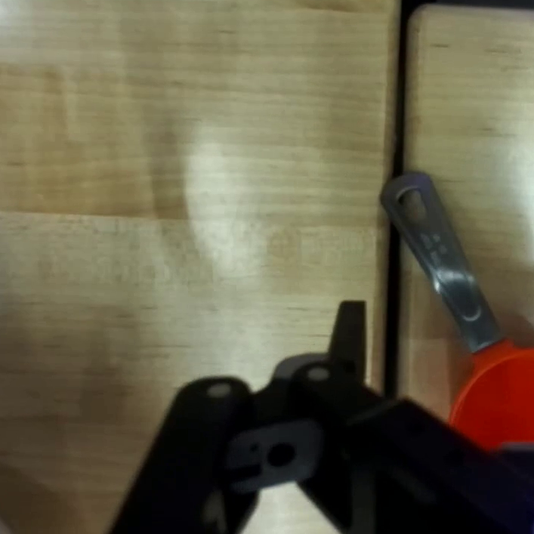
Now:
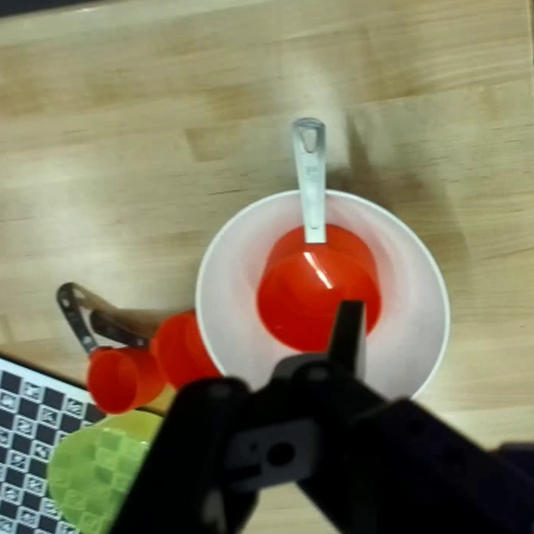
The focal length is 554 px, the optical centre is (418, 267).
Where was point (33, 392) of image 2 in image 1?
out of view
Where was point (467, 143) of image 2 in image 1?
[234, 326]
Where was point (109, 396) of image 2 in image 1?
out of view
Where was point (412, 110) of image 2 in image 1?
[129, 244]
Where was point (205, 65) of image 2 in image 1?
out of view
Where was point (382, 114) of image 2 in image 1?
[66, 241]
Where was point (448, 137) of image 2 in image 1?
[197, 308]
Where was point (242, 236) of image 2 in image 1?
out of view
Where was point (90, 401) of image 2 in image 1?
out of view
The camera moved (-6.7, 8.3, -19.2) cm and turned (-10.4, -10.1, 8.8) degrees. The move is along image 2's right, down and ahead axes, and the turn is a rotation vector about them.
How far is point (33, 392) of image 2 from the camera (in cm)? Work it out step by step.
Same point in image 1: out of view, so can't triangulate
Estimated depth ~ 49.1 cm
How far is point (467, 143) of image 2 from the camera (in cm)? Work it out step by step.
Same point in image 1: (234, 326)
Lens distortion: small
With the camera's turn undone = (234, 326) rotated by (10.4, 10.1, -8.8) degrees = (341, 244)
Shift in x = 341 - 467 = -126 px
Pixels from centre = 341 - 418 = -77 px
Depth = (focal length * move right - pixels from centre * move ahead) / shift = (554 * (-6.7) - (-77) * (-19.2)) / (-126) = (-3711.8 - 1478.4) / (-126) = -5190.2 / (-126) = 41.2 cm
